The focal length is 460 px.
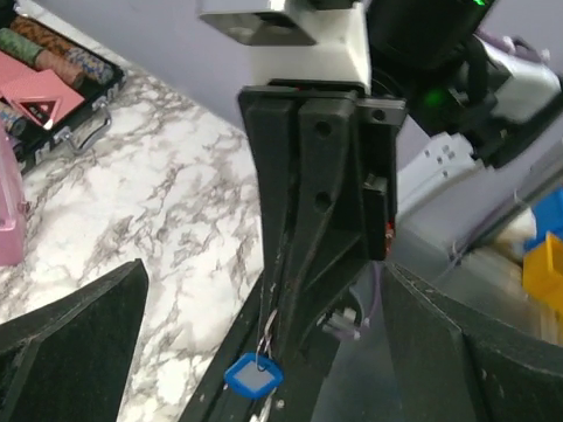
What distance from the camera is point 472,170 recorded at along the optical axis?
1.697 ft

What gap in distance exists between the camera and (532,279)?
92.2 cm

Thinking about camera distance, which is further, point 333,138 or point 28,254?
point 28,254

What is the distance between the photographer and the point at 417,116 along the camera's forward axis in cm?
32.2

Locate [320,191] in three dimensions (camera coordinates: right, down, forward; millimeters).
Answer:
(18, -9, 207)

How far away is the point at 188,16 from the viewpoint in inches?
32.68

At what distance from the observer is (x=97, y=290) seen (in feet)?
0.38

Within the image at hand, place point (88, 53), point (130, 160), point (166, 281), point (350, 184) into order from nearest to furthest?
point (350, 184) → point (166, 281) → point (130, 160) → point (88, 53)

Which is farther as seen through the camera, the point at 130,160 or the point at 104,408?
the point at 130,160

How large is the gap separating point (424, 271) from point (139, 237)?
516mm

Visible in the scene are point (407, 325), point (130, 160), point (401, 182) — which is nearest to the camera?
point (407, 325)

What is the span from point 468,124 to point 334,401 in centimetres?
44.9

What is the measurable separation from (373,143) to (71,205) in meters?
0.54

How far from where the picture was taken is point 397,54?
0.25 meters

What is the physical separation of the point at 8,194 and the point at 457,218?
738 millimetres

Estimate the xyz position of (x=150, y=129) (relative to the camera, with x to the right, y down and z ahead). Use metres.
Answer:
(-0.227, -0.141, 0.793)

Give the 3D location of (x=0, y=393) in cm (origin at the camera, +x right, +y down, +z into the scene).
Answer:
(-4.5, 3.0, 7.3)

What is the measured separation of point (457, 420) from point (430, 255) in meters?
0.84

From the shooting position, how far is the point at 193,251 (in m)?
0.68

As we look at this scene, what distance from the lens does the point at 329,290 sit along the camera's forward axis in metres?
0.24

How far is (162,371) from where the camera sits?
55.7 cm

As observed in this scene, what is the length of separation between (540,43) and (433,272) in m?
0.42

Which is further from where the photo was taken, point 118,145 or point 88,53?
point 88,53
